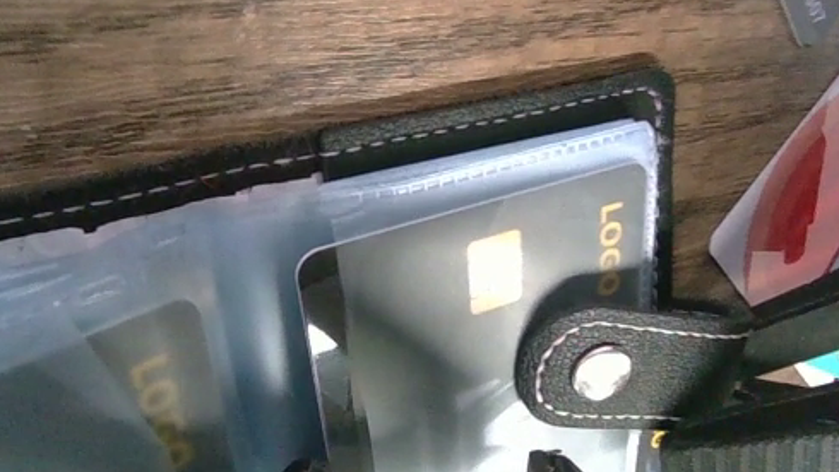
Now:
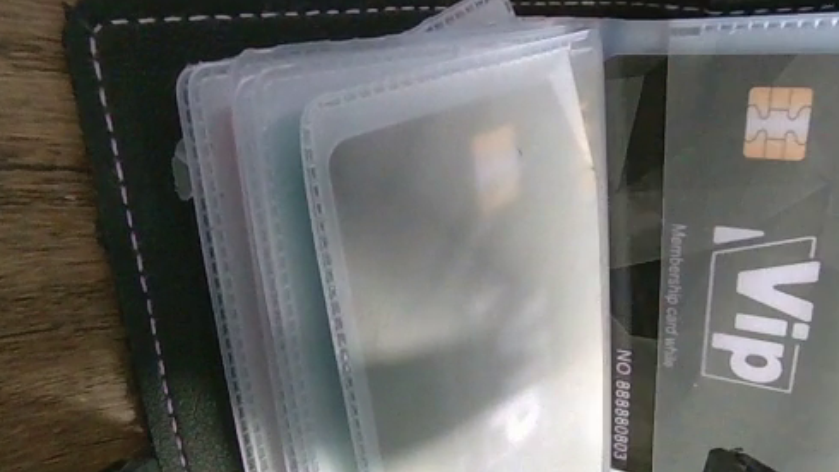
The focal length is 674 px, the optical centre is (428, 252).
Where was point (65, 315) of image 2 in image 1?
out of view
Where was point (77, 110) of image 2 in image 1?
out of view
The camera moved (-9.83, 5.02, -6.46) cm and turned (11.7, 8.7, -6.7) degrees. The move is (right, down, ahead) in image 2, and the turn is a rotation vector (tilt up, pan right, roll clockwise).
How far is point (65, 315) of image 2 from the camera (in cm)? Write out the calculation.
In image 1: out of view, so can't triangulate
Estimated depth ≈ 8.5 cm
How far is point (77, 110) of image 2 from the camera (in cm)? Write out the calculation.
In image 1: out of view, so can't triangulate
Estimated depth ≈ 8.0 cm
